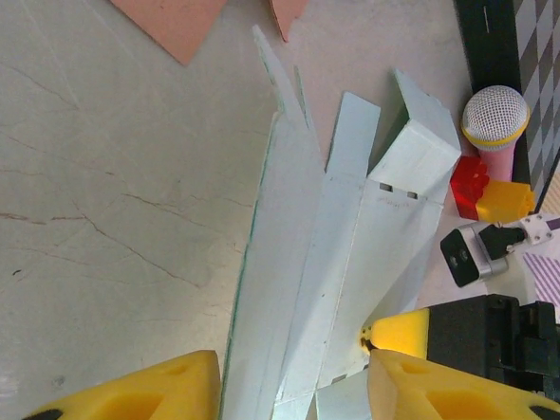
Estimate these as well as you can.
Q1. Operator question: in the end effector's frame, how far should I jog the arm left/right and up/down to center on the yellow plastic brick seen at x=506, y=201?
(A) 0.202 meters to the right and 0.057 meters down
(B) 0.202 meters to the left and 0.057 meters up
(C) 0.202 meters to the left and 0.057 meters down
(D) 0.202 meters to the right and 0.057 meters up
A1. A

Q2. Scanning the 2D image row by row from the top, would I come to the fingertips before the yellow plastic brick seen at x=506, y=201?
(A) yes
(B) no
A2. B

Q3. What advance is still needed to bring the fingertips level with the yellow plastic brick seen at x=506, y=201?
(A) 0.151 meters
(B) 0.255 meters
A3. B

